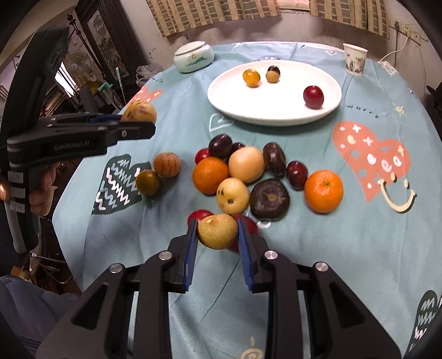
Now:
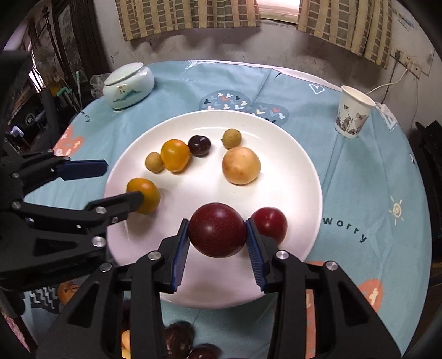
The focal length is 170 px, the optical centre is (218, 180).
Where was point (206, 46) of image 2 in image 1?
[238, 36]
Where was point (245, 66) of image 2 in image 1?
[278, 43]
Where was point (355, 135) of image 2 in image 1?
[361, 74]
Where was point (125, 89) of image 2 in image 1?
[196, 56]
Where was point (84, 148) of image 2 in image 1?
[165, 94]
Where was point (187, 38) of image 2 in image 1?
[220, 30]
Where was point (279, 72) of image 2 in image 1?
[303, 45]
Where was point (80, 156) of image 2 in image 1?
[163, 98]
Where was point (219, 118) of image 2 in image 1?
[271, 64]
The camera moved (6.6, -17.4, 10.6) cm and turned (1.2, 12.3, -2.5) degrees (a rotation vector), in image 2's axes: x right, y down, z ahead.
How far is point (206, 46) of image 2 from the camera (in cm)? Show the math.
In image 1: (238, 36)
Lens distortion: too large to triangulate
Depth: about 76.1 cm
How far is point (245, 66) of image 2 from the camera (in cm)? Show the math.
In image 1: (278, 43)
Lens distortion: too large to triangulate
Depth: about 38.9 cm
